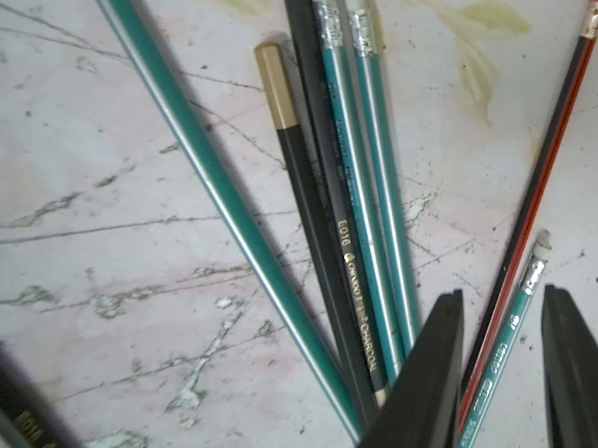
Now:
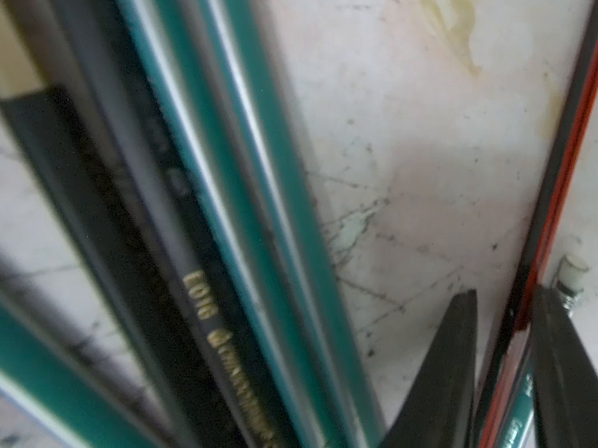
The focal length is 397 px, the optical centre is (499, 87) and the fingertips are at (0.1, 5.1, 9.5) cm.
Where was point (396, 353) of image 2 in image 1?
[432, 286]
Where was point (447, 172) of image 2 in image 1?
[470, 181]
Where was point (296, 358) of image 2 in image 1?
[383, 276]
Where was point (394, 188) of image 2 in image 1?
[440, 187]
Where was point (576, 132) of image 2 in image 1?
[548, 164]
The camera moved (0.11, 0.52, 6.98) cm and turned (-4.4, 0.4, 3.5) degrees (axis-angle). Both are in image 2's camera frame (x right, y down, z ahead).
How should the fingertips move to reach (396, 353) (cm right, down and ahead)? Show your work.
Match in image 1: (432, 286)
Lens distortion: small
With the camera's turn undone = (432, 286) rotated by (4.4, -0.4, -3.5) degrees = (442, 253)
Parallax in y = 253 - 353 = -100 px
Pixels from centre = 253 - 87 = 166 px
Depth = (focal length × move down - pixels from centre × move ahead) / parallax = (397 × 0.52 - 166 × 6.98) / (-100) = (206.44 - 1158.68) / (-100) = -952.24 / (-100) = 9.5 cm
Right of the camera ≈ -2.5 cm
Down from the camera ≈ 6.0 cm
From the fingertips = (right, down, depth) - fingertips = (-2.5, 6.0, 9.5) - (0.1, 5.1, 9.5) = (-2.6, 0.9, 0.0) cm
Between the fingers? maybe
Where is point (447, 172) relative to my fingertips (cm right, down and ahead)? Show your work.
Match in image 1: (470, 181)
Lens distortion: small
With the camera's turn undone = (470, 181) rotated by (4.4, -0.4, -3.5) degrees = (472, 151)
Parallax in x = 472 - 447 = 25 px
Pixels from centre = 472 - 499 = -27 px
Depth = (focal length × move right - pixels from centre × move ahead) / parallax = (397 × 0.11 - (-27) × 6.98) / 25 = (43.67 - (-188.46)) / 25 = 232.13 / 25 = 9.3 cm
Right of the camera ≈ -1.2 cm
Down from the camera ≈ 1.8 cm
From the fingertips = (right, down, depth) - fingertips = (-1.2, 1.8, 9.3) - (0.1, 5.1, 9.5) = (-1.3, -3.3, -0.2) cm
Between the fingers? no
